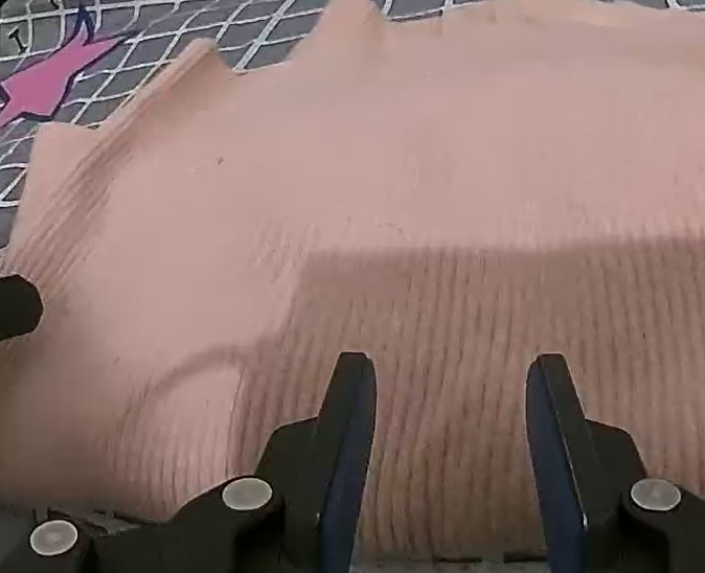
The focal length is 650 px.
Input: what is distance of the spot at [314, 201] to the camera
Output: 19.5cm
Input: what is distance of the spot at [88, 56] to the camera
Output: 47.3cm
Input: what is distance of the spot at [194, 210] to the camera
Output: 21.2cm
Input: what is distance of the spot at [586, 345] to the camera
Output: 13.6cm
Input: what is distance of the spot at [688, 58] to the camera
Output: 18.4cm
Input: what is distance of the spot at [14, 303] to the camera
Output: 17.5cm
